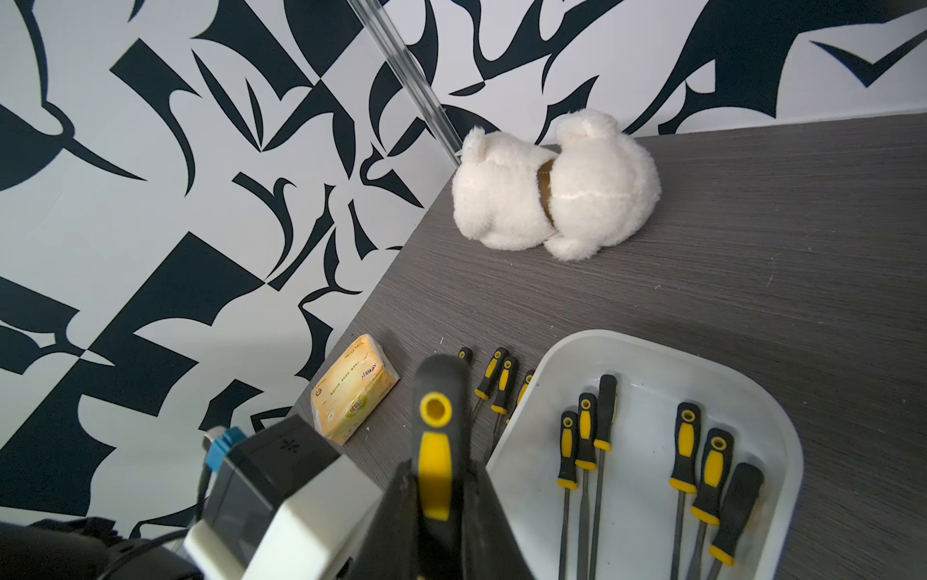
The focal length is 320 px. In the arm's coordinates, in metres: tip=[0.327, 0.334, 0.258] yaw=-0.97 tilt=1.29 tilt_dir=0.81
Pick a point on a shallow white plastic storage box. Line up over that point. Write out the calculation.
Shallow white plastic storage box: pixel (664, 377)
Going straight down, the gripper lands at: (637, 569)
Offset right in the picture ≈ 0.068 m
Offset up in the picture ≈ 0.108 m
Picture right, in the arm's axes = (cos(yaw), sin(yaw)) = (cos(-0.97), sin(-0.97)) = (0.565, -0.825)
Picture up, in the arm's axes = (-sin(yaw), cos(yaw)) = (0.825, 0.565)
Move = offset right × picture right + offset up × picture up = 0.068 × (0.565, -0.825) + 0.108 × (0.825, 0.565) = (0.128, 0.005) m
New position = tip + move = (0.327, 0.334) + (0.128, 0.005) = (0.455, 0.339) m
Length of the move = √(0.128² + 0.005²) = 0.128 m
Already lined up (within 0.02 m)? 0.128 ≥ 0.02, so no
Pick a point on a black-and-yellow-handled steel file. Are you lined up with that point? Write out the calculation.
Black-and-yellow-handled steel file: pixel (719, 442)
Going straight down, the gripper lands at: (637, 569)
Offset right in the picture ≈ 0.083 m
Offset up in the picture ≈ 0.063 m
Picture right, in the arm's axes = (cos(yaw), sin(yaw)) = (cos(-0.97), sin(-0.97)) = (0.565, -0.825)
Picture up, in the arm's axes = (-sin(yaw), cos(yaw)) = (0.825, 0.565)
Move = offset right × picture right + offset up × picture up = 0.083 × (0.565, -0.825) + 0.063 × (0.825, 0.565) = (0.099, -0.033) m
New position = tip + move = (0.327, 0.334) + (0.099, -0.033) = (0.426, 0.301) m
Length of the move = √(0.099² + (-0.033)²) = 0.104 m
Lined up (within 0.02 m)? 0.104 ≥ 0.02, so no
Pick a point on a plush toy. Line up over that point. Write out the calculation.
Plush toy: pixel (574, 200)
Going straight down, the gripper lands at: (637, 569)
Offset right in the picture ≈ 0.061 m (measured in the arm's xy plane; from this camera angle, the point appears left of the landing spot)
Offset up in the picture ≈ 0.273 m
Picture right, in the arm's axes = (cos(yaw), sin(yaw)) = (cos(-0.97), sin(-0.97)) = (0.565, -0.825)
Picture up, in the arm's axes = (-sin(yaw), cos(yaw)) = (0.825, 0.565)
Move = offset right × picture right + offset up × picture up = 0.061 × (0.565, -0.825) + 0.273 × (0.825, 0.565) = (0.260, 0.104) m
New position = tip + move = (0.327, 0.334) + (0.260, 0.104) = (0.587, 0.438) m
Length of the move = √(0.260² + 0.104²) = 0.280 m
Already lined up (within 0.02 m)? 0.280 ≥ 0.02, so no
